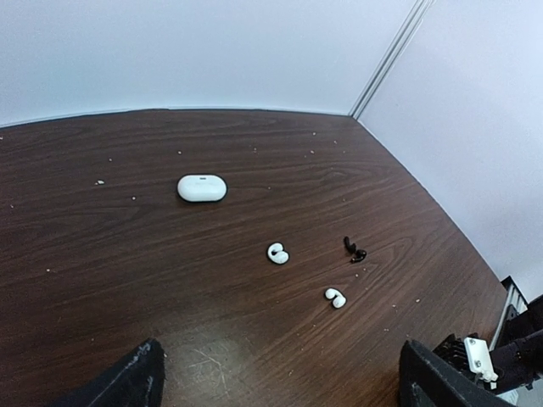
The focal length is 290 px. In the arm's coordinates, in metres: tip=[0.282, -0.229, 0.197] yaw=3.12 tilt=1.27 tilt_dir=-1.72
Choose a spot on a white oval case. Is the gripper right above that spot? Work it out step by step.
White oval case: at (202, 187)
Spot straight below the gripper: below the image
Error right in the image ≈ -0.052 m
Error up in the image ≈ 0.256 m
Image right, in the arm's axes = (cos(yaw), sin(yaw)) = (cos(3.12), sin(3.12)) = (-1.000, 0.022)
Image up, in the arm's axes = (-sin(yaw), cos(yaw)) = (-0.022, -1.000)
Move = error right * image right + error up * image up = -0.052 * (-1.000, 0.022) + 0.256 * (-0.022, -1.000) = (0.046, -0.257) m
Target = tip + move = (0.282, -0.229) + (0.046, -0.257) = (0.328, -0.486) m
Distance to move = sqrt(0.046^2 + (-0.257)^2) = 0.261 m
Lined up (within 0.02 m)? 0.261 >= 0.02, so no
